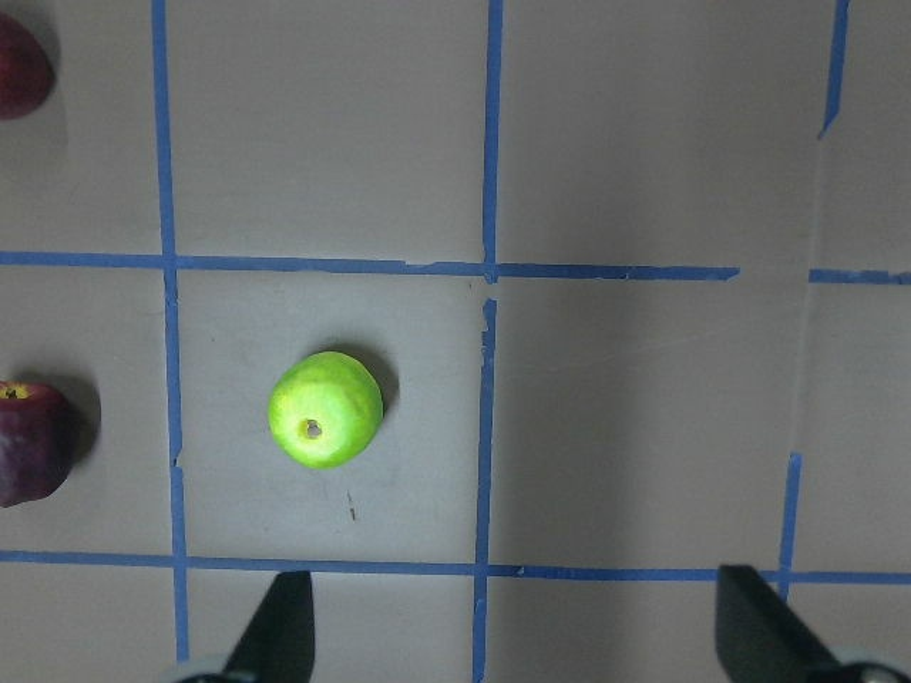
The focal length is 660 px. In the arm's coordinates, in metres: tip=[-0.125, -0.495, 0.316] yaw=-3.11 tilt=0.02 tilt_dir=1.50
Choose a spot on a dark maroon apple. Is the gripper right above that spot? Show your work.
Dark maroon apple: pixel (39, 430)
Going straight down, the gripper lands at: (479, 360)
Offset right in the image ≈ -0.312 m
Offset up in the image ≈ -0.035 m
Image right, in the arm's axes = (cos(yaw), sin(yaw)) = (cos(-3.11), sin(-3.11)) = (-1.000, -0.032)
Image up, in the arm's axes = (-sin(yaw), cos(yaw)) = (0.032, -1.000)
Move = offset right × image right + offset up × image up = -0.312 × (-1.000, -0.032) + (-0.035) × (0.032, -1.000) = (0.311, 0.045) m
New position = tip + move = (-0.125, -0.495) + (0.311, 0.045) = (0.186, -0.450) m
Length of the move = √(0.311² + 0.045²) = 0.314 m
Lined up (within 0.02 m)? 0.314 ≥ 0.02, so no
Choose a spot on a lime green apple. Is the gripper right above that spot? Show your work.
Lime green apple: pixel (328, 401)
Going straight down, the gripper lands at: (479, 360)
Offset right in the image ≈ -0.104 m
Offset up in the image ≈ -0.016 m
Image right, in the arm's axes = (cos(yaw), sin(yaw)) = (cos(-3.11), sin(-3.11)) = (-1.000, -0.032)
Image up, in the arm's axes = (-sin(yaw), cos(yaw)) = (0.032, -1.000)
Move = offset right × image right + offset up × image up = -0.104 × (-1.000, -0.032) + (-0.016) × (0.032, -1.000) = (0.103, 0.019) m
New position = tip + move = (-0.125, -0.495) + (0.103, 0.019) = (-0.022, -0.476) m
Length of the move = √(0.103² + 0.019²) = 0.105 m
Lined up (within 0.02 m)? 0.105 ≥ 0.02, so no
